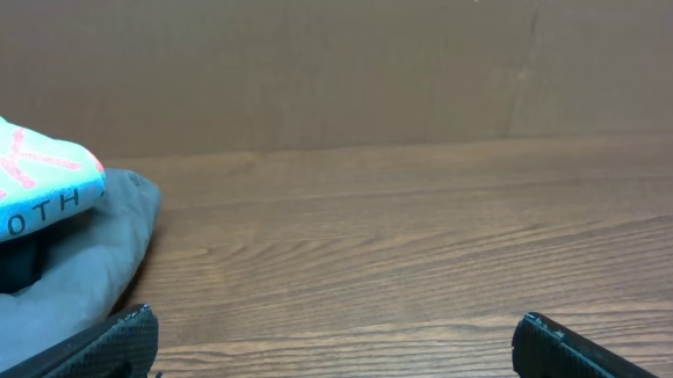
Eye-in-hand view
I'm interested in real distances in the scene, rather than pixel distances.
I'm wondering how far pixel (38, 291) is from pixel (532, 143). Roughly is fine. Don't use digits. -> Sixty-six centimetres.
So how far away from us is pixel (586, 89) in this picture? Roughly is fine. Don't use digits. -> Sixty-two centimetres.
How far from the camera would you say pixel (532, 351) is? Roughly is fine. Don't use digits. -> Nine centimetres.
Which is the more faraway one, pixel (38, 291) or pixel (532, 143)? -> Pixel (532, 143).
